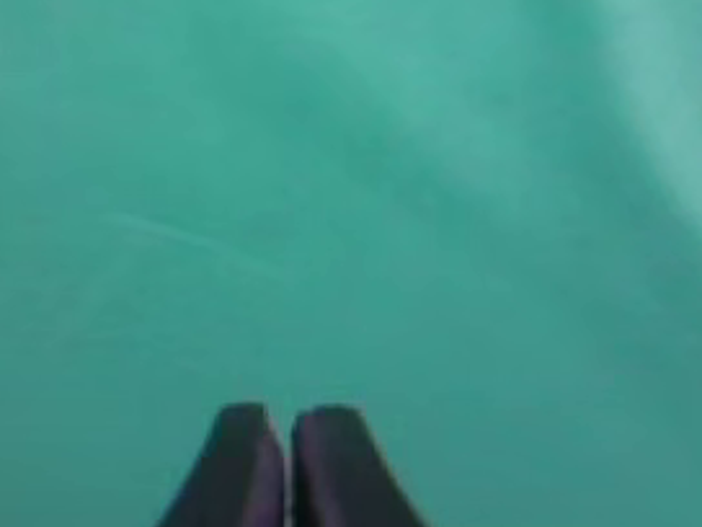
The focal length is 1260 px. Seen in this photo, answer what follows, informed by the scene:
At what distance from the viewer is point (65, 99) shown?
26.1 cm

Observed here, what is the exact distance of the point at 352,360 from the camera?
0.888 ft

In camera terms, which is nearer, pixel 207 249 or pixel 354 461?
pixel 354 461

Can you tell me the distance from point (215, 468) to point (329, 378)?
0.170 m

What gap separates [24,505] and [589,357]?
12.2 centimetres

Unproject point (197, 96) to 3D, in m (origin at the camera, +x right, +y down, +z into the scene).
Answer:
(-0.032, -0.035, 0.264)

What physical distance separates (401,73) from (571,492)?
3.76 inches

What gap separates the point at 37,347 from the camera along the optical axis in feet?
0.865

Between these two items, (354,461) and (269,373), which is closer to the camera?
(354,461)

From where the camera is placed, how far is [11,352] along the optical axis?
0.263m

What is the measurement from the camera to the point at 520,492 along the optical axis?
27.7 cm

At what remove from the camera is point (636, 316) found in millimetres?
277

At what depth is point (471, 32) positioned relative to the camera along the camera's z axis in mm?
269

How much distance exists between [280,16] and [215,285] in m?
0.058

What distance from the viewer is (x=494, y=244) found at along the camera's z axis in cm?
27.2

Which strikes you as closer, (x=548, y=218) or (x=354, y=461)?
(x=354, y=461)

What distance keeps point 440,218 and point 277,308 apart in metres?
0.039

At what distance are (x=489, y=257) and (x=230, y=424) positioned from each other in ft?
0.547

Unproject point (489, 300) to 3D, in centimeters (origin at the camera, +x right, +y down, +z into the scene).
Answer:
(2.9, 0.8, 27.3)

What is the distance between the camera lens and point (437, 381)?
0.896 feet

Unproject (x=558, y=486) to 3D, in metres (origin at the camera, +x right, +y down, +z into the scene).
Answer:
(0.044, 0.047, 0.278)
